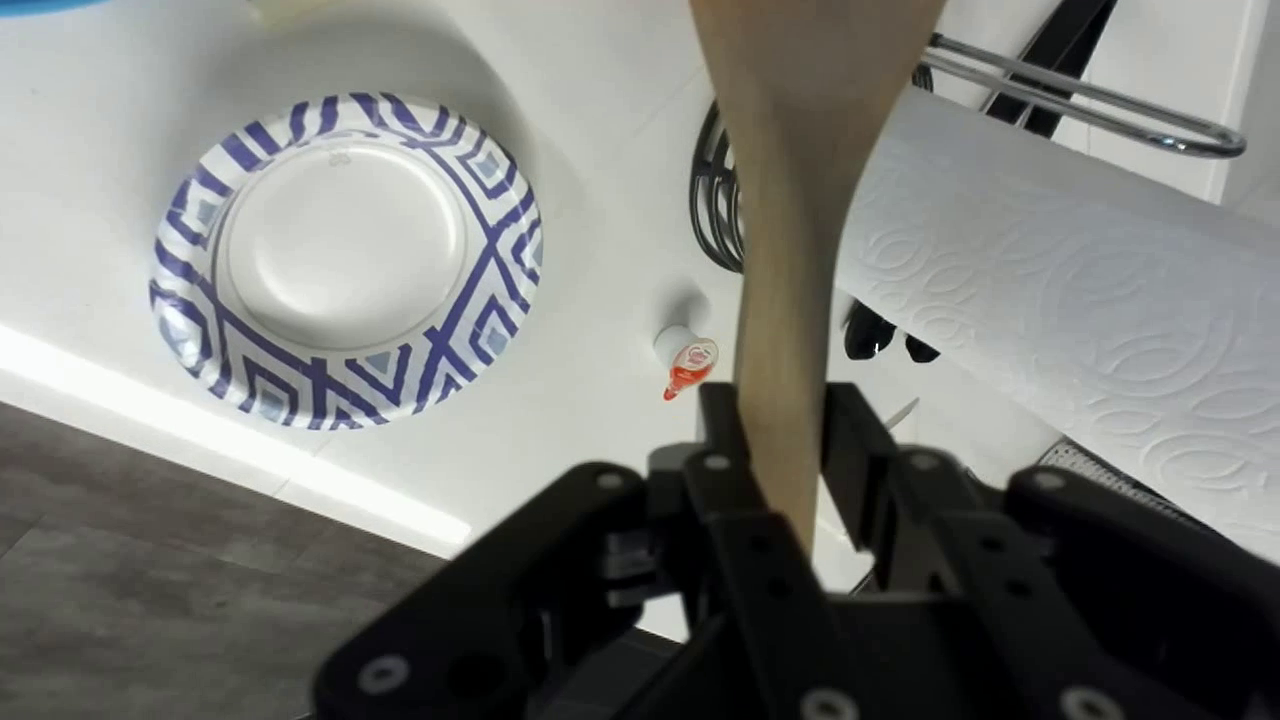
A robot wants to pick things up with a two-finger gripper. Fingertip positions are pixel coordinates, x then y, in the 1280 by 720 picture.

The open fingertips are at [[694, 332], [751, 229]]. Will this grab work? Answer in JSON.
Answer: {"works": false, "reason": "finger_hits_object"}

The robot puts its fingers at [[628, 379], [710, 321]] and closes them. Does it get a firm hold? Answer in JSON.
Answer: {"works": true}

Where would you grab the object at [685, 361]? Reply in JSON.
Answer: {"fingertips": [[619, 376], [720, 314]]}

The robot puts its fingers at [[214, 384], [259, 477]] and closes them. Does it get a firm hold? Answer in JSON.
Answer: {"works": false, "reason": "finger_hits_object"}

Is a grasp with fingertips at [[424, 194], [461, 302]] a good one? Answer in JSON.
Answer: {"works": false, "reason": "too_narrow"}

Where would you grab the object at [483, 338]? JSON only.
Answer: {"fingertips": [[154, 355], [269, 295]]}

